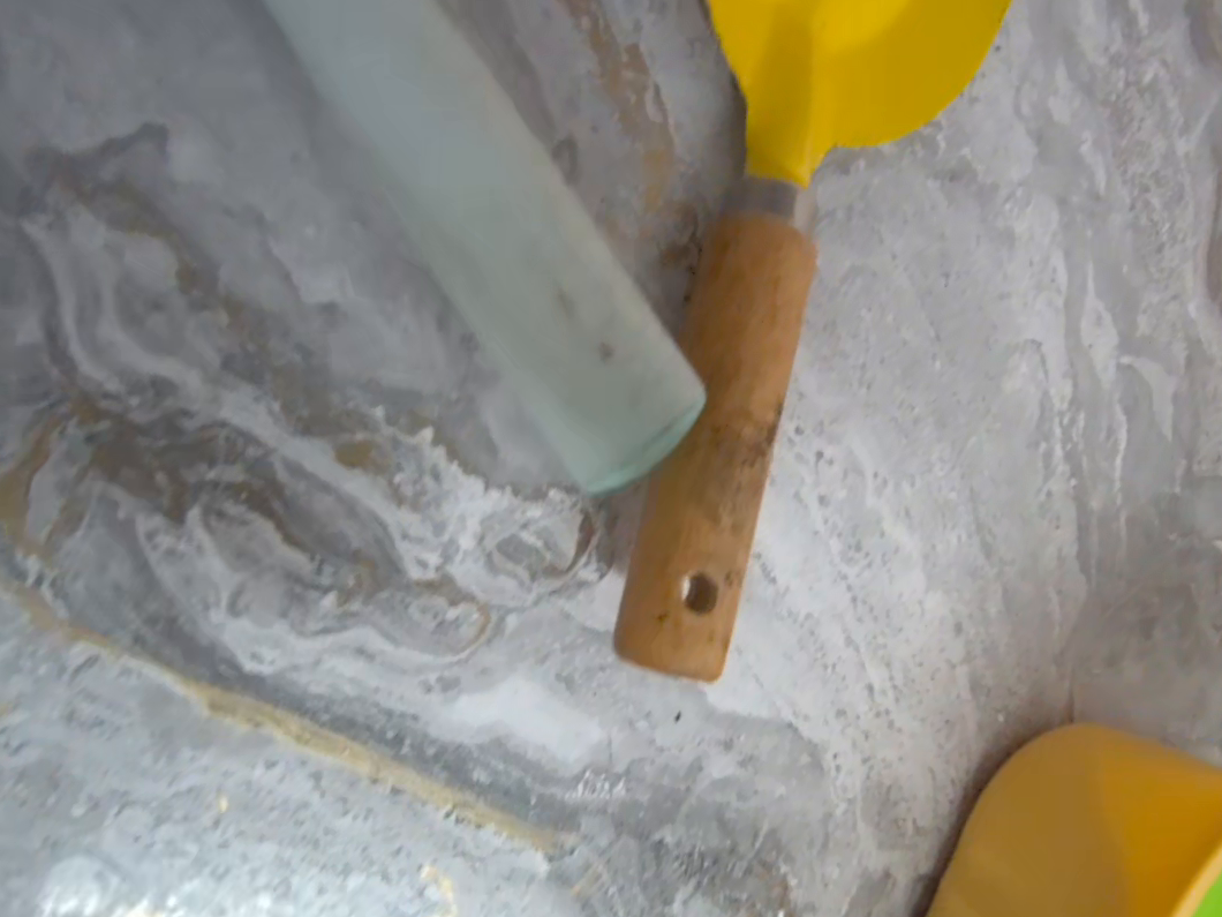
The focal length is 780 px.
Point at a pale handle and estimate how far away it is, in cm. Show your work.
Pixel: (760, 258)
Endpoints: (664, 671), (768, 213)
Size in pixels = sqrt((768 - 664)^2 + (671 - 213)^2) = 470 px
Actual size: about 7.8 cm
Distance = focal length * actual size / size in pixels = 780 * 7.8 / 470 = 12.9 cm
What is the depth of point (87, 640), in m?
0.12
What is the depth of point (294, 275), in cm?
12.3
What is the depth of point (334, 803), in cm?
14.6
